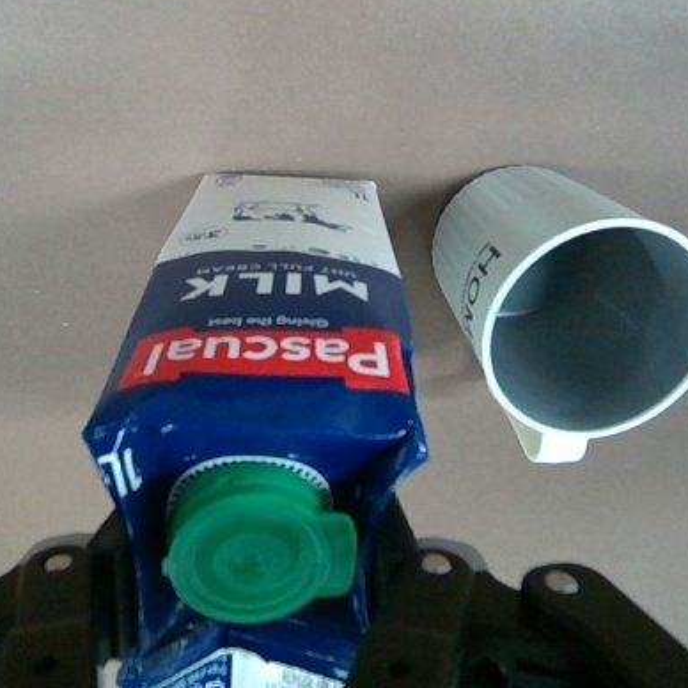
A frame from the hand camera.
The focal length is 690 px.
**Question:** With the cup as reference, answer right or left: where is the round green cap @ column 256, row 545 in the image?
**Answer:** left

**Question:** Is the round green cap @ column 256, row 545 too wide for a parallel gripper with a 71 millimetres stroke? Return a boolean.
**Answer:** false

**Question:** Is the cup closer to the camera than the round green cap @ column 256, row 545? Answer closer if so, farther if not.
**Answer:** farther

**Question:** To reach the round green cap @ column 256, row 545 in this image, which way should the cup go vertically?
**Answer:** down

